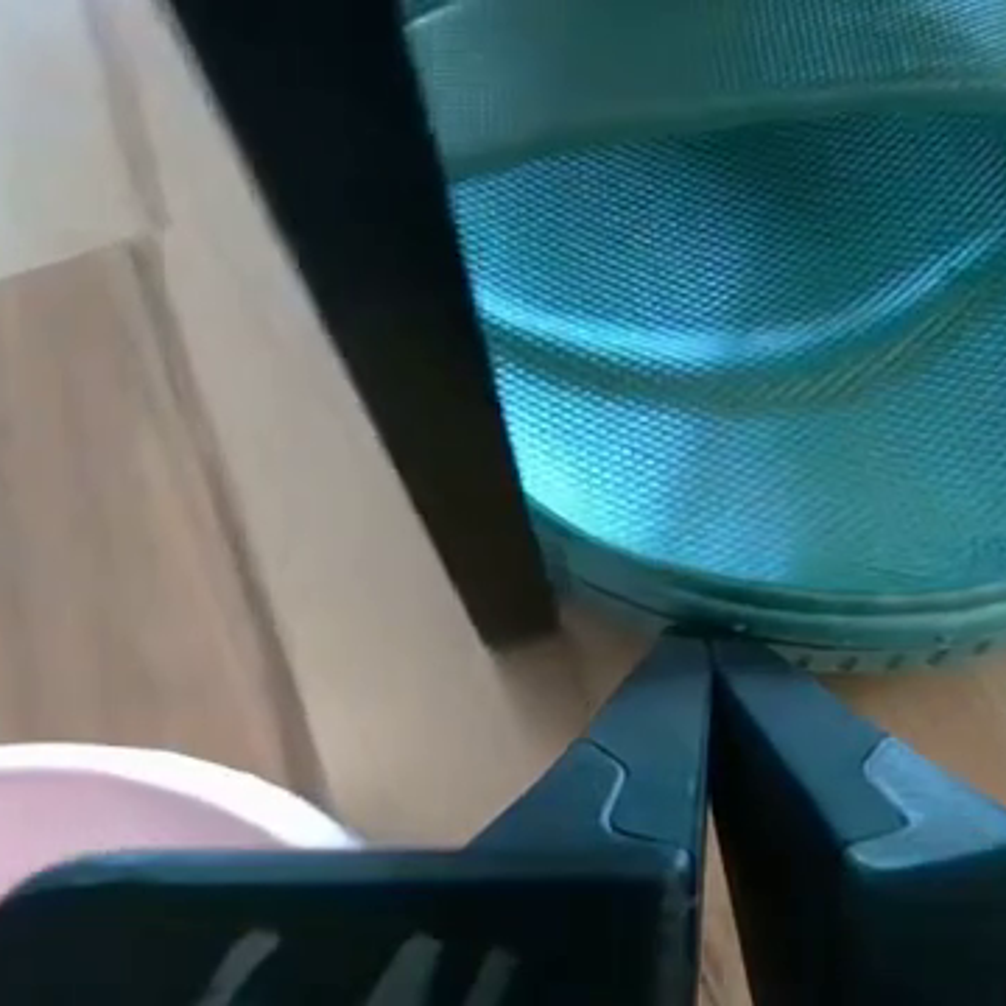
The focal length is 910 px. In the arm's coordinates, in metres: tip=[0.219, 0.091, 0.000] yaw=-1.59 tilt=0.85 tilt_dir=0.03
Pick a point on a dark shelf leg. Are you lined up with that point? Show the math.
Dark shelf leg: at (389, 364)
Spot straight below the gripper: (710, 709)
Gap right in the image ≈ -0.025 m
Gap up in the image ≈ 0.007 m
Image right, in the arm's axes = (cos(yaw), sin(yaw)) = (cos(-1.59), sin(-1.59)) = (-0.019, -1.000)
Image up, in the arm's axes = (-sin(yaw), cos(yaw)) = (1.000, -0.019)
Move = gap right · image right + gap up · image up = -0.025 · (-0.019, -1.000) + 0.007 · (1.000, -0.019) = (0.007, 0.025) m
New position = tip + move = (0.219, 0.091) + (0.007, 0.025) = (0.226, 0.116) m
Length of the move = √(0.007² + 0.025²) = 0.026 m
Lined up (within 0.02 m)? 0.026 ≥ 0.02, so no
